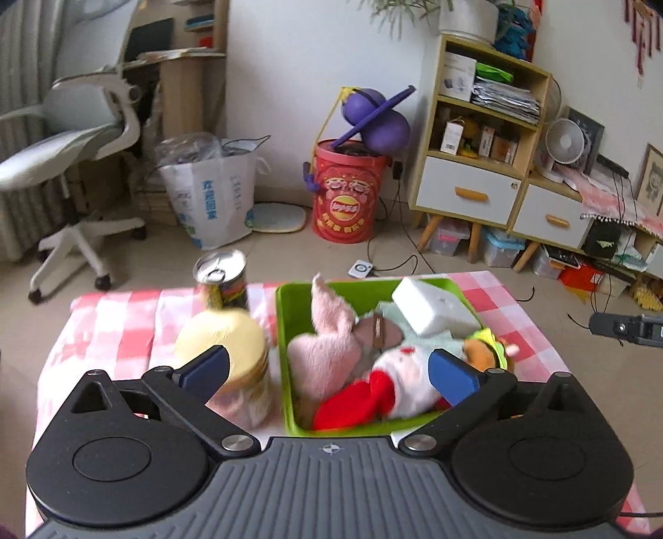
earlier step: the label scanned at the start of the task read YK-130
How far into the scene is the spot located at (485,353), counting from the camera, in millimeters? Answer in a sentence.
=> The distance between the lens and the spot located at (485,353) is 275 millimeters.
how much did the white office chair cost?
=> can't tell from the photo
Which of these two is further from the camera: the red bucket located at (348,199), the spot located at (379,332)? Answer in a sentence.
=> Of the red bucket located at (348,199) and the spot located at (379,332), the more distant from the viewpoint is the red bucket.
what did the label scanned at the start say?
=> YK-130
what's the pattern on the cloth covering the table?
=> pink and white checks
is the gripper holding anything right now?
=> no, it looks empty
